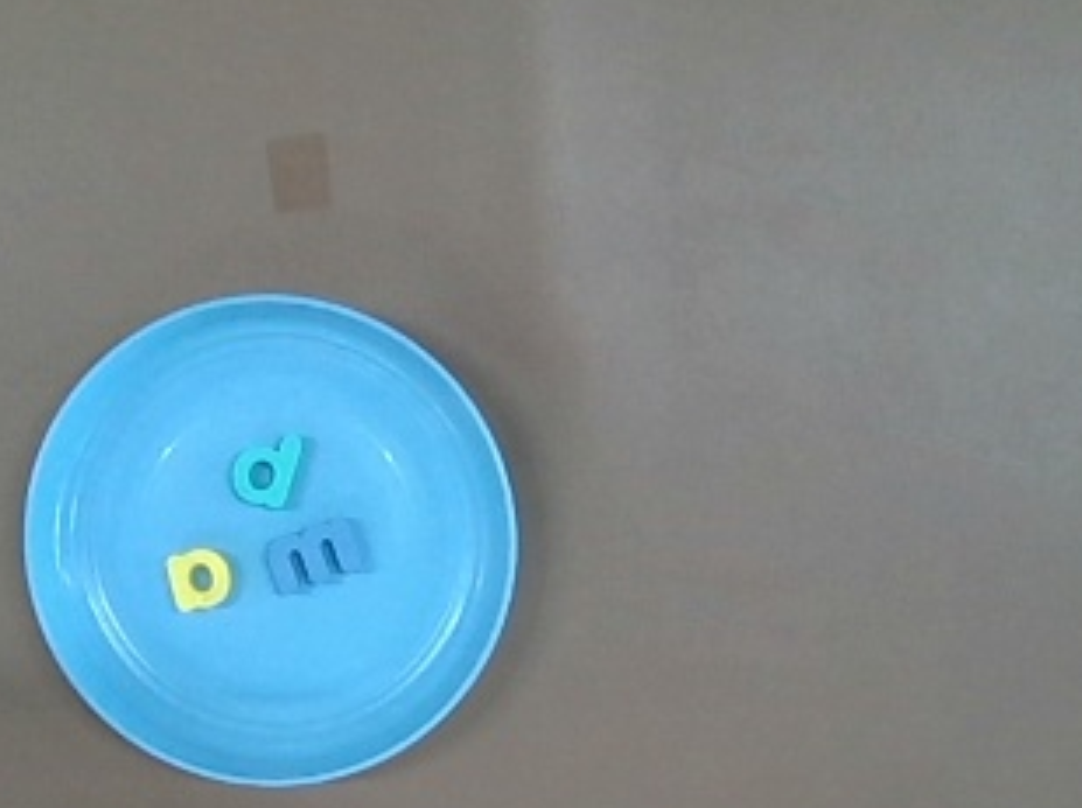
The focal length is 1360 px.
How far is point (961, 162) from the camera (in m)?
0.544
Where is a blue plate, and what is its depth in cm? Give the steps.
Location: (271, 505)
Edge pixels: (26, 540), (516, 540)
Apparent size = 516 - 26 = 490 px
Physical size ≈ 19.9 cm
Distance from the camera = focal length · physical size / apparent size = 1360 · 19.9 / 490 = 55.2 cm
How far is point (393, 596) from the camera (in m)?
0.563
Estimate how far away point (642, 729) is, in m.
0.574
